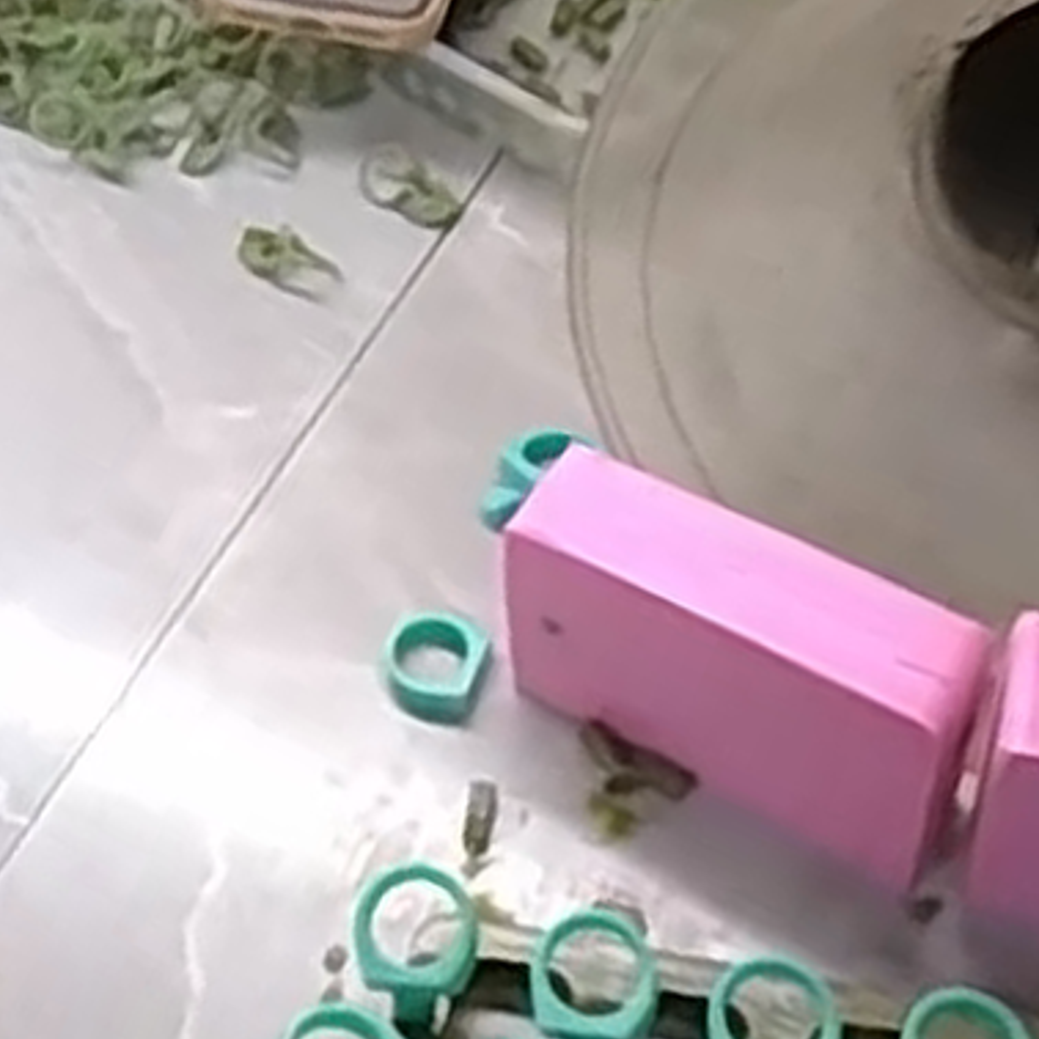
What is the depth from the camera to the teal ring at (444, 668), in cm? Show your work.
Opposite edges: (437, 611), (437, 725)
Real size across the line of sight ≈ 2.9 cm
Apparent size = 725 - 611 = 114 px
Focal length ≈ 1990 px
Distance from the camera = focal length * real size / apparent size = 1990 * 2.9 / 114 = 50.6 cm
